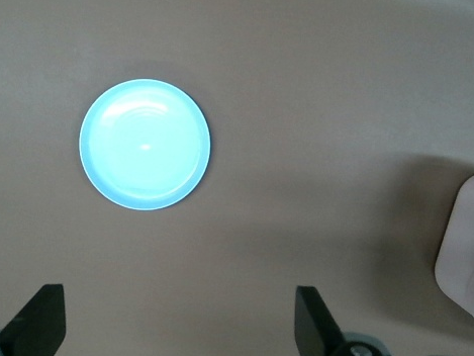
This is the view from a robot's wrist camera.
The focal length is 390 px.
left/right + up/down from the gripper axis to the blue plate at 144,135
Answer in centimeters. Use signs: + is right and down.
-7.7, -6.3
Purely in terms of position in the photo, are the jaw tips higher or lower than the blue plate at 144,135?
lower
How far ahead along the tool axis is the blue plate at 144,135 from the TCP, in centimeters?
40.7
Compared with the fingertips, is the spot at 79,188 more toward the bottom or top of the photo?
top
